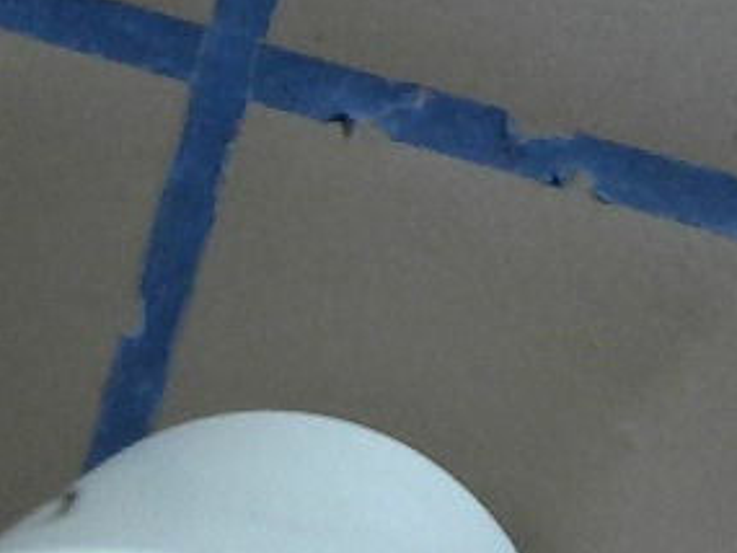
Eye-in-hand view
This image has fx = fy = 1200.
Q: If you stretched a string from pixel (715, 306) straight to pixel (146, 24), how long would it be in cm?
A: approximately 10.2 cm
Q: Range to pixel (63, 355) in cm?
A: approximately 19.7 cm
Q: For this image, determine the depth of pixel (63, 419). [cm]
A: approximately 19.8 cm
